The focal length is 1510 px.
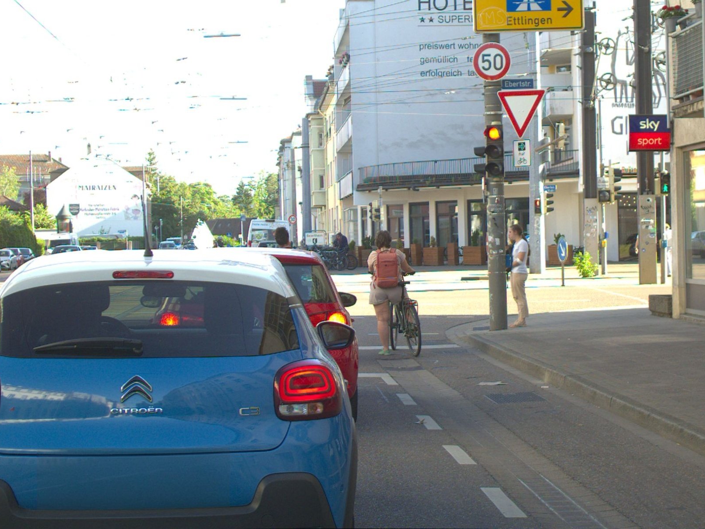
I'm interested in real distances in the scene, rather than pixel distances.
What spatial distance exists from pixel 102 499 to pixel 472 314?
76.7 ft

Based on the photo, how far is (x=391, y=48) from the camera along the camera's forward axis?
73.8 metres

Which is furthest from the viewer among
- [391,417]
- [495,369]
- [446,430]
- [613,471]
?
[495,369]

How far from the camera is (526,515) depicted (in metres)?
8.52

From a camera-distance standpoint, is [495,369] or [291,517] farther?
[495,369]

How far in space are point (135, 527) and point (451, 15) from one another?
6990 cm

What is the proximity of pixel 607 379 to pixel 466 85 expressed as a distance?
60245 millimetres

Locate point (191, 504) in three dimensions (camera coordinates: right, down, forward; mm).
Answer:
(-586, 872, 5514)

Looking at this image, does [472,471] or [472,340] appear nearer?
[472,471]

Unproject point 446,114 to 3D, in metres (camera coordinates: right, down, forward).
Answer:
(4.59, -7.31, 74.01)

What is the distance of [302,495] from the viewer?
5.63 meters

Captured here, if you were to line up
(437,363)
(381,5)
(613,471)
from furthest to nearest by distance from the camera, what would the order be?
(381,5) → (437,363) → (613,471)

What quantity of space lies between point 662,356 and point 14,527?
40.0 feet

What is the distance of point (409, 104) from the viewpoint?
2907 inches

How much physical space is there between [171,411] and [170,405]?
0.9 inches

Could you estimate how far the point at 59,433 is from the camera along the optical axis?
18.3 ft

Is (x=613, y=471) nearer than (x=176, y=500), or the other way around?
(x=176, y=500)

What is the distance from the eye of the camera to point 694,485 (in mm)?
9325

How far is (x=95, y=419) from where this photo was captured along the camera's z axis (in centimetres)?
558

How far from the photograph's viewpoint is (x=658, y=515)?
27.7ft

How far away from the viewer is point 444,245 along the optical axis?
67.8m

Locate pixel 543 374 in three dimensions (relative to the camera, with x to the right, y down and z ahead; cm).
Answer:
(214, 122, 1688)

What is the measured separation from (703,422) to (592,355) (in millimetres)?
6108
